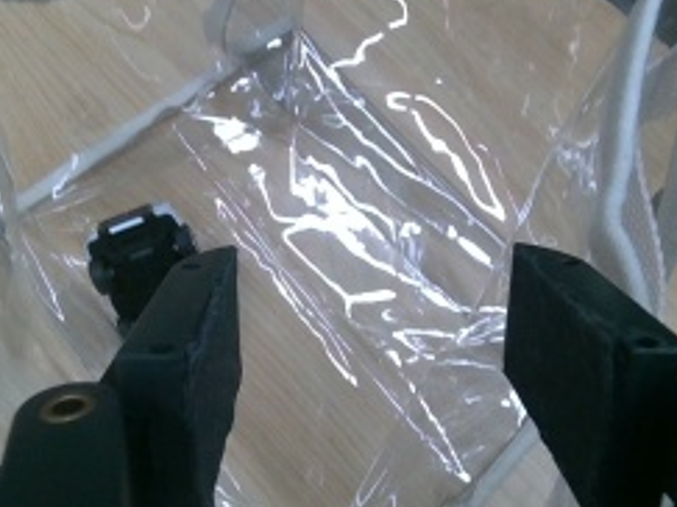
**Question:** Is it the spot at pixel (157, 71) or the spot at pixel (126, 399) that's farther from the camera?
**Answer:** The spot at pixel (157, 71).

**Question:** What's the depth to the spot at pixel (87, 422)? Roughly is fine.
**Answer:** 6 centimetres.

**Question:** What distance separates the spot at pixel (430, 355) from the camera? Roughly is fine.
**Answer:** 29 centimetres.

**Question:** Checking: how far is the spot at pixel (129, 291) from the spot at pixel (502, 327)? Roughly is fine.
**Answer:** 17 centimetres.

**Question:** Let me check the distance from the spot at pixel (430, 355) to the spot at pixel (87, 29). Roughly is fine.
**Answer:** 25 centimetres.

